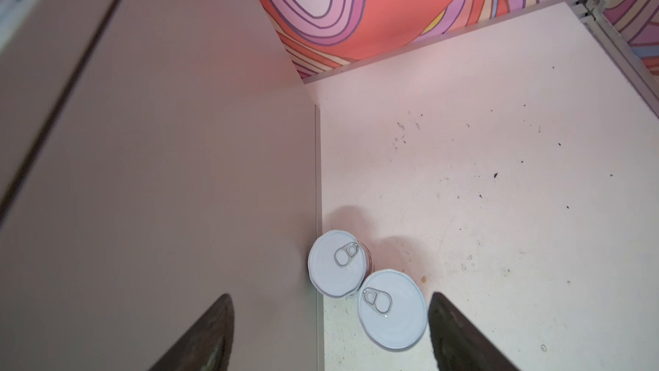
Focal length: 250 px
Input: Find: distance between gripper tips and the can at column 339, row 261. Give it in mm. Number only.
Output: 221
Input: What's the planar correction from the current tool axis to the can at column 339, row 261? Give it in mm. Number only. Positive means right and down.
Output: (19, 149)
